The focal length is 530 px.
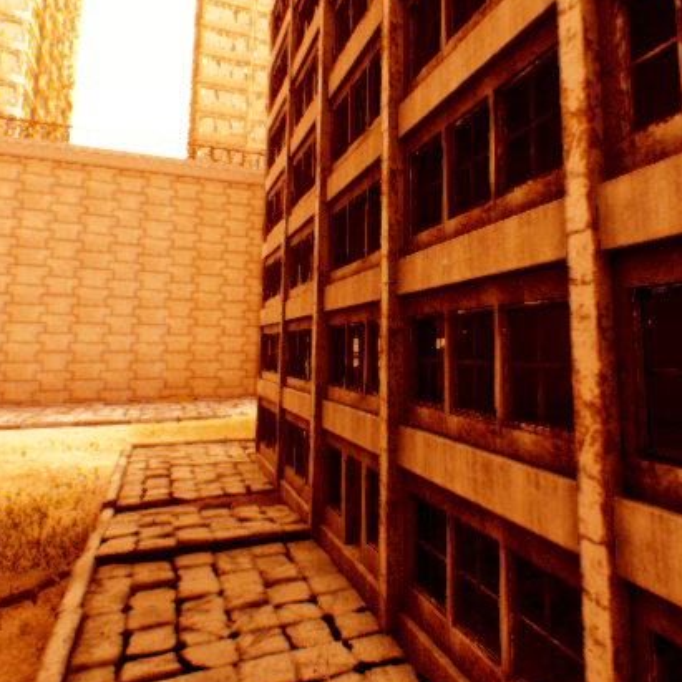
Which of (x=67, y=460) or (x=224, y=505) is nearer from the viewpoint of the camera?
(x=224, y=505)

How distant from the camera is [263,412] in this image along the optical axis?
78.2ft

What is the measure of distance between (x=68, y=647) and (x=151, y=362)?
34.0m

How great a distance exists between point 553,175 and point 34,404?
41.2m

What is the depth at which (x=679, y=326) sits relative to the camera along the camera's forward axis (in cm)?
993

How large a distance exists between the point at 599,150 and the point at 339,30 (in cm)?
1201

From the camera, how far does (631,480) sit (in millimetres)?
4886

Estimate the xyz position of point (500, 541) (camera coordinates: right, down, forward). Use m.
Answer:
(2.05, 2.49, 6.93)

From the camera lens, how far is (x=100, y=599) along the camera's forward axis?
36.7 ft

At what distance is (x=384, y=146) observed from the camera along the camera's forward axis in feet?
32.7

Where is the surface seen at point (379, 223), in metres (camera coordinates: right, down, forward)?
(1.34, -4.09, 17.70)

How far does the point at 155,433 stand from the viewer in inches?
1187

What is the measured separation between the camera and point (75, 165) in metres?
40.1

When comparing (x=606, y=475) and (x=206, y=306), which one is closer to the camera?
(x=606, y=475)

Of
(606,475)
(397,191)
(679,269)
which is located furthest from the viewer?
(397,191)

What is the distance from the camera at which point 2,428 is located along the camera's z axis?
98.5 ft

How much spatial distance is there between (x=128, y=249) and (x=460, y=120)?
124ft

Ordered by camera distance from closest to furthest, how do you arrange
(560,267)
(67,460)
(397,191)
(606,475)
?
(606,475), (560,267), (397,191), (67,460)

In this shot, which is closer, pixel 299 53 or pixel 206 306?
pixel 299 53

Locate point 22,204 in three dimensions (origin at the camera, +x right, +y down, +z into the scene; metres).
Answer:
(-22.41, -9.94, 39.13)

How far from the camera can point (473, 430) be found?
295 inches

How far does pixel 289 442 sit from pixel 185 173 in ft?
100

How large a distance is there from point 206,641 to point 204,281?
117 feet
